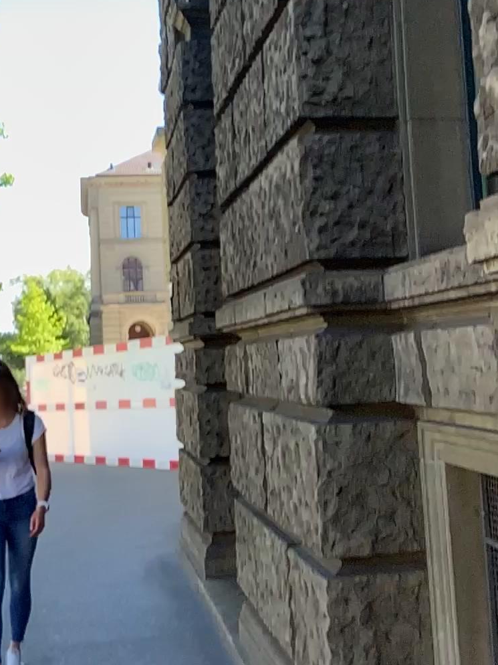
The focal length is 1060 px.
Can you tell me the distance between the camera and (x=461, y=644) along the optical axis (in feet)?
11.6

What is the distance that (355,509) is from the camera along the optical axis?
3719 mm

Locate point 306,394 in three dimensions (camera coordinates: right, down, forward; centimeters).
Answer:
(20, 22, 381)

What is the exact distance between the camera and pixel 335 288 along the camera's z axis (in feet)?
12.3

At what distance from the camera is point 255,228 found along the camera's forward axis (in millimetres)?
4697

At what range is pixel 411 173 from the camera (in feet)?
12.2

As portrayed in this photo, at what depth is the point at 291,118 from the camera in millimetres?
3848

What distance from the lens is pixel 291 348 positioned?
3.96 meters

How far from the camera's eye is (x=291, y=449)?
13.0ft

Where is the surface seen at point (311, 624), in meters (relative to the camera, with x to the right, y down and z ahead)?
(0.22, 1.03, 3.86)

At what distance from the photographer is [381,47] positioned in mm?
3763
